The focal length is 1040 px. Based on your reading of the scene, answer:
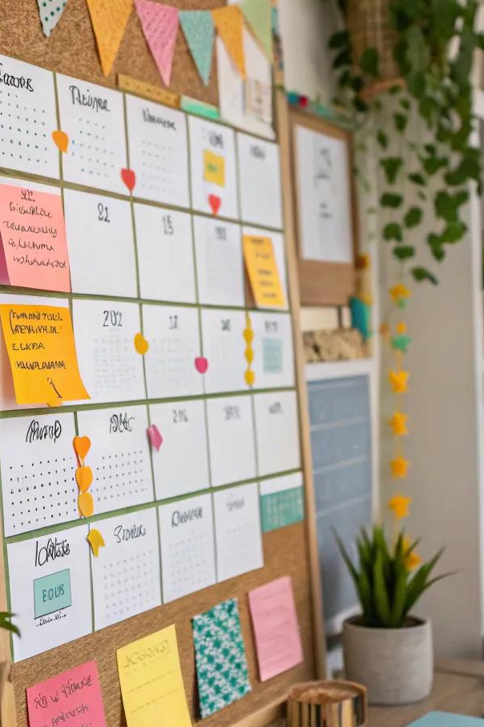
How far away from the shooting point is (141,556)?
1.14m

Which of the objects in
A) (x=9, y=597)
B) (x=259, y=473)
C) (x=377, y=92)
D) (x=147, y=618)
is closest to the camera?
(x=9, y=597)

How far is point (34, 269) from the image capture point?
1.02 m

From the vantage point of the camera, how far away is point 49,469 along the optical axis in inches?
40.4

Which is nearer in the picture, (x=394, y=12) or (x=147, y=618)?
(x=147, y=618)

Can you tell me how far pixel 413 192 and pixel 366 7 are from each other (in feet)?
1.01

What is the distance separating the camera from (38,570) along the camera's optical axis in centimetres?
100

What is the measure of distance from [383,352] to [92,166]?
778 mm

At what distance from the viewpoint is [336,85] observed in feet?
5.46

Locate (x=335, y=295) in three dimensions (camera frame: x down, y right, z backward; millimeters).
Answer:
(-106, 147, -1632)

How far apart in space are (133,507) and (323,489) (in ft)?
1.63

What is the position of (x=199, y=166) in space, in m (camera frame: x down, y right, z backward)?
(-0.24, -0.05, -1.27)

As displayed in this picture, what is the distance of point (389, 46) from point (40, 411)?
0.85 meters

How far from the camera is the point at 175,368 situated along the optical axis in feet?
3.98

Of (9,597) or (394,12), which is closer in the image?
(9,597)

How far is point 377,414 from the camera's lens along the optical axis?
1.75 m

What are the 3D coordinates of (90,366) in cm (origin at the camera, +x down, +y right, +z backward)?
(0, -16, -109)

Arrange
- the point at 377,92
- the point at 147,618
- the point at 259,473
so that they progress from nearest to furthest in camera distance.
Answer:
the point at 147,618, the point at 259,473, the point at 377,92

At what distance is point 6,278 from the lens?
992 millimetres

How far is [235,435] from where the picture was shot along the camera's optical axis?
1314 mm

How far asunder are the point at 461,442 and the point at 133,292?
0.71 metres

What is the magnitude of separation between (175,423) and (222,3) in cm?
55
